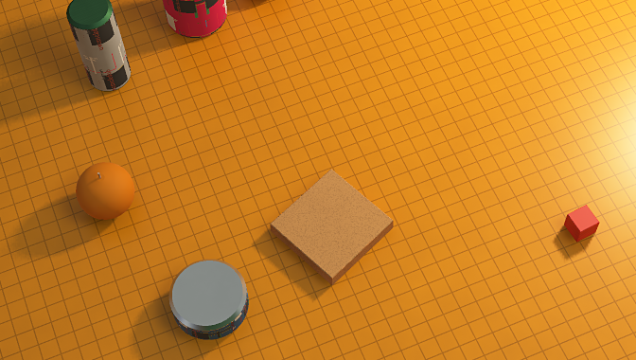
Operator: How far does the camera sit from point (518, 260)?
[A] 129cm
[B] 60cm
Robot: A
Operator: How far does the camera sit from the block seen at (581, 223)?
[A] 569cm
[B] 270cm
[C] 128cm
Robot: C
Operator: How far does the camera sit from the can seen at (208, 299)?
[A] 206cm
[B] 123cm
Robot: B
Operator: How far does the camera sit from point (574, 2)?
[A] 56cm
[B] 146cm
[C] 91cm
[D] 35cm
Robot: B
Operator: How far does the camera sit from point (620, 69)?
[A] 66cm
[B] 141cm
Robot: B
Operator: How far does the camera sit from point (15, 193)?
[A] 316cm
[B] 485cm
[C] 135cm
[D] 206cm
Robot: C
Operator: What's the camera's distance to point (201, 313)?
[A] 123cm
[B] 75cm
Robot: A
